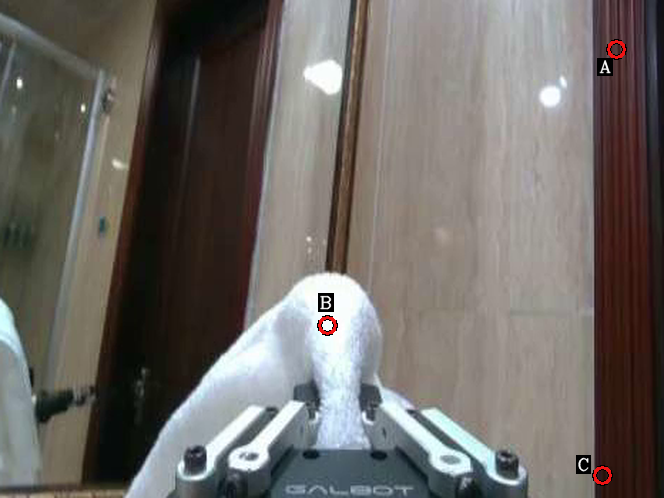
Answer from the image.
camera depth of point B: 198 mm.
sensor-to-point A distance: 661 mm.
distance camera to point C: 572 mm.
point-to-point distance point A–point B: 653 mm.
